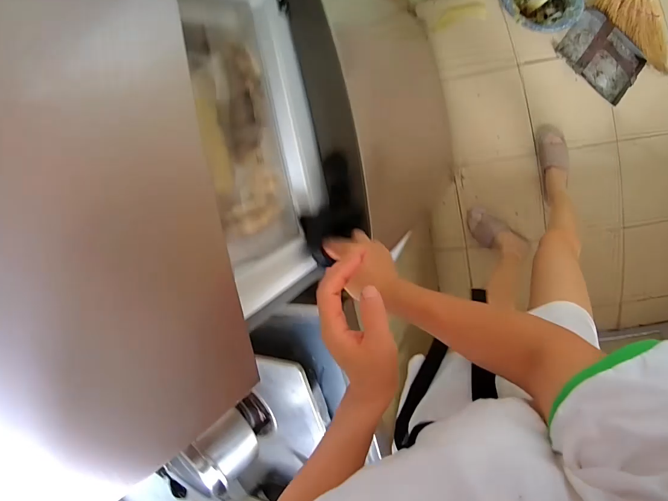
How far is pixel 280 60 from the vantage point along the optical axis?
1.688 ft

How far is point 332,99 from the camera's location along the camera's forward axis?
53.6cm

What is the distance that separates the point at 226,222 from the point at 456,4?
102.3cm

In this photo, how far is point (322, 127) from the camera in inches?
22.08

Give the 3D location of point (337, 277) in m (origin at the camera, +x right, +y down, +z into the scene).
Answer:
(0.003, 0.024, 0.331)

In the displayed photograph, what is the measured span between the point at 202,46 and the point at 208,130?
115 millimetres

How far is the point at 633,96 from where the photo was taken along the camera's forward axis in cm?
77.7

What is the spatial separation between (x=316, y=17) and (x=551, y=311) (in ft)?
1.89

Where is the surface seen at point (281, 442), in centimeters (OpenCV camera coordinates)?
(-11.0, 41.6, 71.5)

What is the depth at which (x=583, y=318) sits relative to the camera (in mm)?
471

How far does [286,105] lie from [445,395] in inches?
18.41

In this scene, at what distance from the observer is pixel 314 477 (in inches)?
13.75

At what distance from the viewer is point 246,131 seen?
19.28 inches

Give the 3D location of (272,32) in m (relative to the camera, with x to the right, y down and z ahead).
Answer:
(-0.098, -0.337, 0.502)

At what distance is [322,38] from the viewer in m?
0.51

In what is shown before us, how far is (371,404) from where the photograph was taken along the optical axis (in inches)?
13.25
